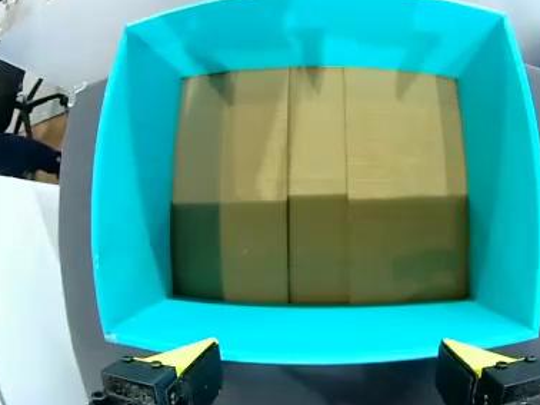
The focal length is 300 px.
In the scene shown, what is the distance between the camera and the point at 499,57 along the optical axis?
202mm

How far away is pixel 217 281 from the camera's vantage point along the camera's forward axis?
1.123ft

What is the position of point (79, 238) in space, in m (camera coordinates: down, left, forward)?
(0.045, 0.298, 0.397)

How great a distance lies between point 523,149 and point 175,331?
33.8 cm

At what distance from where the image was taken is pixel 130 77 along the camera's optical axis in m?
0.269

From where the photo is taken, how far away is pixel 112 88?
0.243m

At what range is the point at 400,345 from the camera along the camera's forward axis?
188 millimetres

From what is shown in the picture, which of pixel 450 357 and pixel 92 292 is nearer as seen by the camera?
pixel 450 357

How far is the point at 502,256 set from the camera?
0.219 m

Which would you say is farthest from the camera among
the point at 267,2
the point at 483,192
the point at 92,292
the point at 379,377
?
the point at 92,292

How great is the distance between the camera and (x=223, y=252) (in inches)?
13.56

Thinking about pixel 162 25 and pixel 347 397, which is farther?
pixel 347 397

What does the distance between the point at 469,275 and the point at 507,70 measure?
0.231 m

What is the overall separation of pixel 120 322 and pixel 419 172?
1.143ft

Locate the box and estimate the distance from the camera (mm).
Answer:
(135,209), 289 mm

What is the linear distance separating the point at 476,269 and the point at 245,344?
0.844 feet

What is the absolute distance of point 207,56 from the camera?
1.085 feet

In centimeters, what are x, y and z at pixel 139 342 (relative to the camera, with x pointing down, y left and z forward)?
(11.1, 11.5, 21.7)
